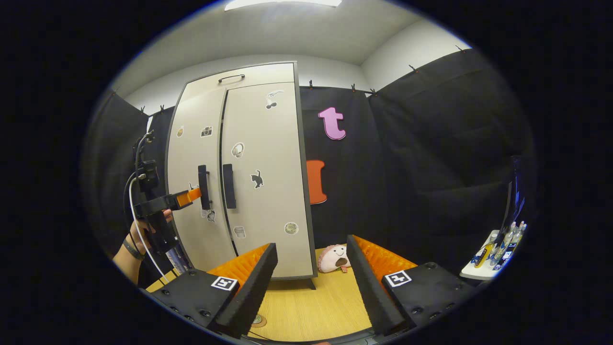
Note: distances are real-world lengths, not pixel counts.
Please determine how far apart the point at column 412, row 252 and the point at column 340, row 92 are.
approx. 1597 mm
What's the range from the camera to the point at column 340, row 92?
approx. 1139 mm
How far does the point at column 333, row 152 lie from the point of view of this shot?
approx. 1138 mm
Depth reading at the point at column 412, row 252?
approx. 822 mm
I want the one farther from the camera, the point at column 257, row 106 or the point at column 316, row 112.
the point at column 316, row 112
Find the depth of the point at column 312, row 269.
approx. 502 mm
